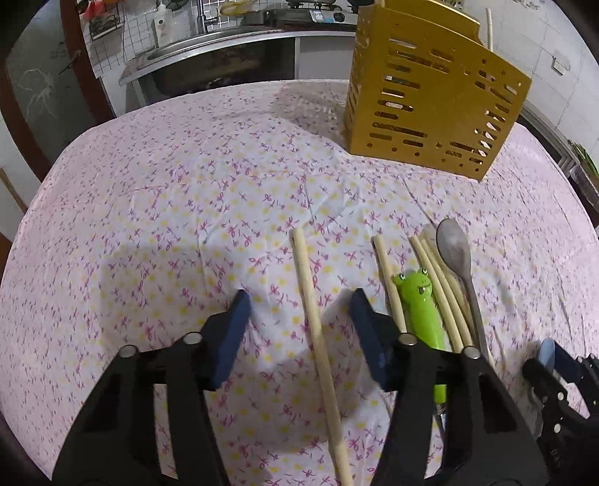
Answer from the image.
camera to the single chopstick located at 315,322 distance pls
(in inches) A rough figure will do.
That's 5in.
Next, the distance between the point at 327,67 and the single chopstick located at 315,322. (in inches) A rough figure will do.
Roughly 43in in a straight line.
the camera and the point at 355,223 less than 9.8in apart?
yep
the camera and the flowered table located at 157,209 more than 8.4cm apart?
yep
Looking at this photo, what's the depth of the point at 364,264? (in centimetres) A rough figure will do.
Its depth is about 13cm.
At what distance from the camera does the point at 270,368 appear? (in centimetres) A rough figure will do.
I'd say 10cm.
